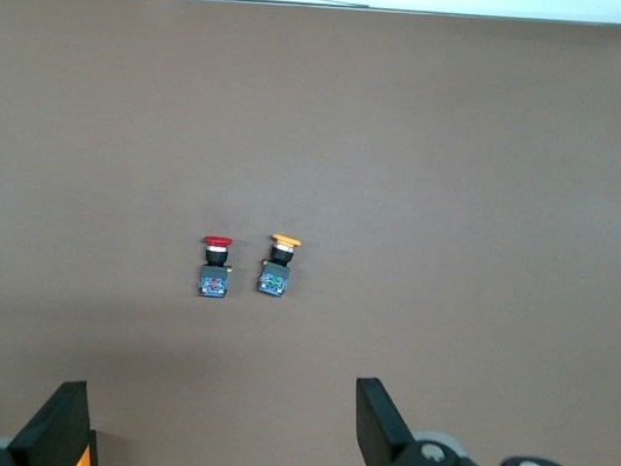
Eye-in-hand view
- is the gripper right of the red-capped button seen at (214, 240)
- yes
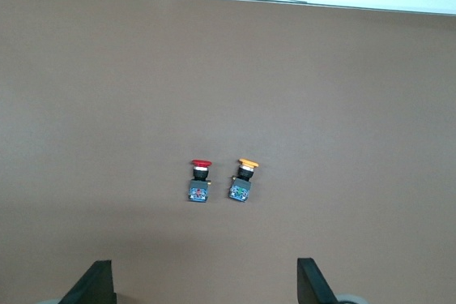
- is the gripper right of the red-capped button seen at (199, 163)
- yes
